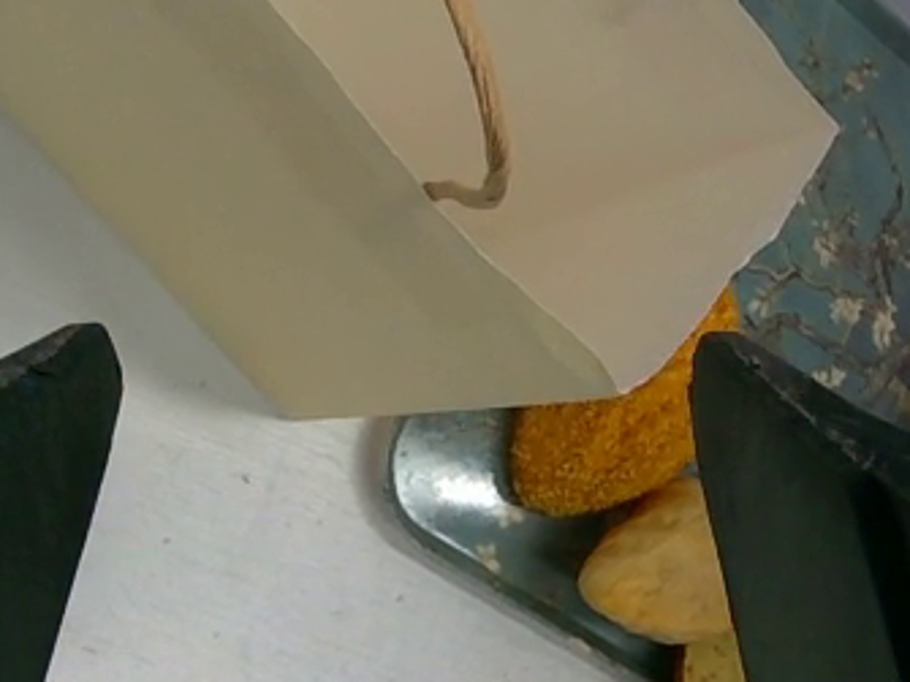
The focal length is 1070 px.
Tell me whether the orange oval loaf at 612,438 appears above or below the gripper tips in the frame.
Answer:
Below.
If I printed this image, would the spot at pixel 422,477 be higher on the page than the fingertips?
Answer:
No.
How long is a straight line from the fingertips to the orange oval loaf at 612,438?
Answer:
~0.379 meters.
